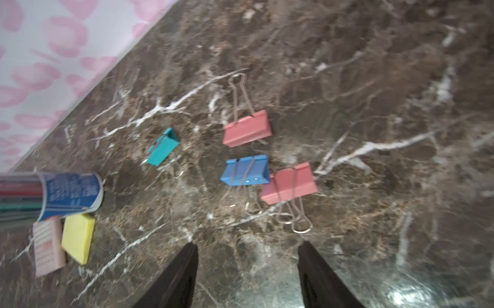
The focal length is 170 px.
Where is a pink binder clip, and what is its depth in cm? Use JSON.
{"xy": [251, 128], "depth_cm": 18.4}
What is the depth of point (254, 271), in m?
0.19
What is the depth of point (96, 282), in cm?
29.1
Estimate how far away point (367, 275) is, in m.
0.15
